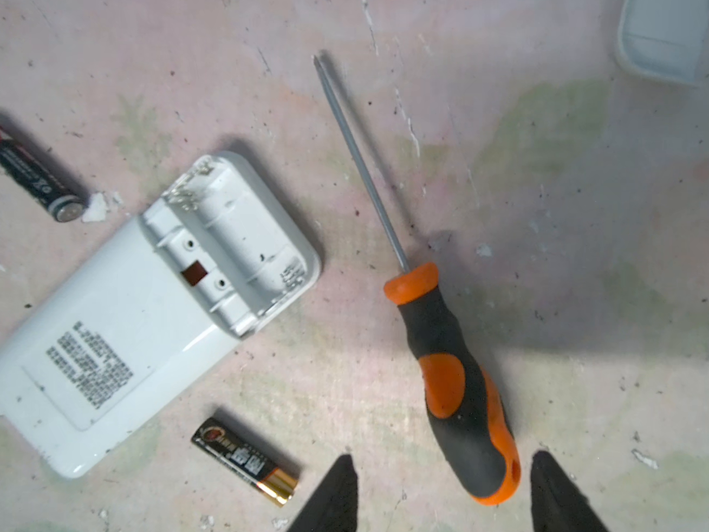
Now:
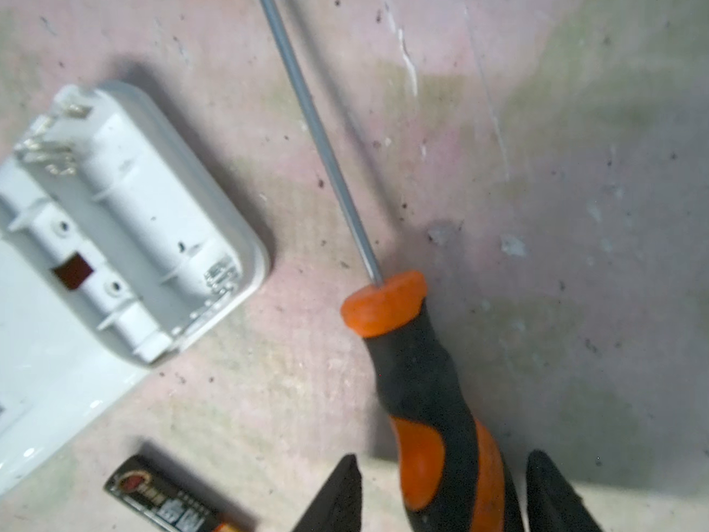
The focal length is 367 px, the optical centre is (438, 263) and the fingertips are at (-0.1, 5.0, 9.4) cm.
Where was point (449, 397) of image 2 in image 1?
[458, 340]
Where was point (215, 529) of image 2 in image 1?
[271, 472]
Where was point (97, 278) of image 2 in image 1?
[209, 277]
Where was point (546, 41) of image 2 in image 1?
[498, 124]
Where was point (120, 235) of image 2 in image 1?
[220, 250]
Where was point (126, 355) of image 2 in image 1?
[226, 330]
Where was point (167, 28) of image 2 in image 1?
[260, 118]
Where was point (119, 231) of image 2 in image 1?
[220, 247]
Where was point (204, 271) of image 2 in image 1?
[280, 272]
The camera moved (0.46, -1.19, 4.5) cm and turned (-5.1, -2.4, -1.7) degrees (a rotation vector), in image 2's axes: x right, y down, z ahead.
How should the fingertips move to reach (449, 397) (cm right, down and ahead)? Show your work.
Same point in image 1: (458, 340)
Lens distortion: small
Corrected for the turn = (458, 340) rotated by (5.1, 2.4, 1.7) degrees = (471, 307)
Parallax in y = 307 - 397 = -90 px
Pixels from centre = 307 - 263 = 44 px
Depth = (focal length * move down - pixels from centre * move ahead) / parallax = (367 * (-1.19) - 44 * 4.5) / (-90) = (-436.73 - 198) / (-90) = -634.73 / (-90) = 7.1 cm
Right of the camera ≈ 0.2 cm
Down from the camera ≈ 2.4 cm
From the fingertips = (right, down, depth) - fingertips = (0.2, 2.4, 7.1) - (-0.1, 5.0, 9.4) = (0.3, -2.6, -2.3) cm
Between the fingers? no
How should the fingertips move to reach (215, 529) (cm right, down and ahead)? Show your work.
Same point in image 1: (271, 472)
Lens distortion: small
Corrected for the turn = (271, 472) rotated by (5.1, 2.4, 1.7) degrees = (291, 423)
Parallax in y = 423 - 529 = -106 px
Pixels from centre = 423 - 263 = 160 px
Depth = (focal length * move down - pixels from centre * move ahead) / parallax = (367 * (-1.19) - 160 * 4.5) / (-106) = (-436.73 - 720) / (-106) = -1156.73 / (-106) = 10.9 cm
Right of the camera ≈ -6.7 cm
Down from the camera ≈ 7.4 cm
From the fingertips = (right, down, depth) - fingertips = (-6.7, 7.4, 10.9) - (-0.1, 5.0, 9.4) = (-6.6, 2.4, 1.5) cm
Between the fingers? no
